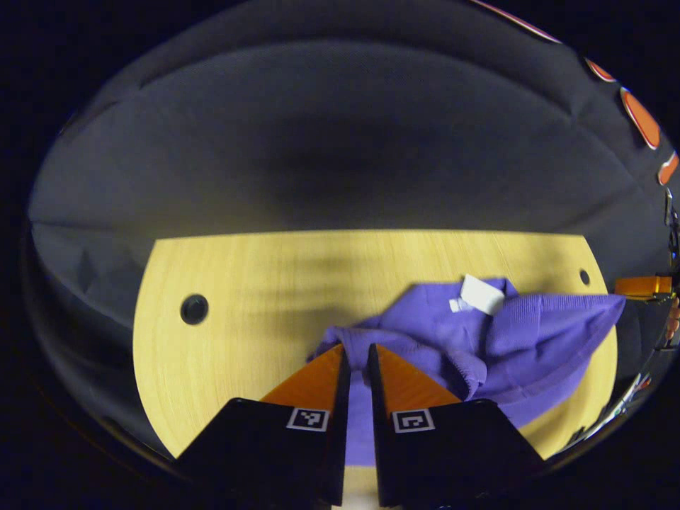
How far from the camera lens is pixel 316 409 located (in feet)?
0.215

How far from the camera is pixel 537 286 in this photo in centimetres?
34.0

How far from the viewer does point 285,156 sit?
0.687 ft

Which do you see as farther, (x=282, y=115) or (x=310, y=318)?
(x=310, y=318)

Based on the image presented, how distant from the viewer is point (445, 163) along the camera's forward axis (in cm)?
21.5

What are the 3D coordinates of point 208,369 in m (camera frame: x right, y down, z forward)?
(-0.203, 0.191, 0.257)

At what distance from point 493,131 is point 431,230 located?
0.864ft

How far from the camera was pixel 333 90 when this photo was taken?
0.131 m

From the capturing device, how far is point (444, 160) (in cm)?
20.9

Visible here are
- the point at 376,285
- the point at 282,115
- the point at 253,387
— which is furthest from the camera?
the point at 376,285

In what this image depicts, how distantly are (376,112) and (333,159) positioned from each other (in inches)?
2.95

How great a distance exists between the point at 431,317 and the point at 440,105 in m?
0.282

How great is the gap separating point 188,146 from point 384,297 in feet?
1.125

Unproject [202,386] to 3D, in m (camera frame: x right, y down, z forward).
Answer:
(-0.216, 0.221, 0.240)

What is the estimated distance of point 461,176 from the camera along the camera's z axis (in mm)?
234

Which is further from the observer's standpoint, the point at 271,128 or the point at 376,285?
the point at 376,285

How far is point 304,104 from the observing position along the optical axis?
14.5 cm

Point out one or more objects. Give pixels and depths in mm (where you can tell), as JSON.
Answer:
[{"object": "purple knitted garment", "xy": [518, 340]}, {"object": "pale yellow wooden table", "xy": [248, 311], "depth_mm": 310}]
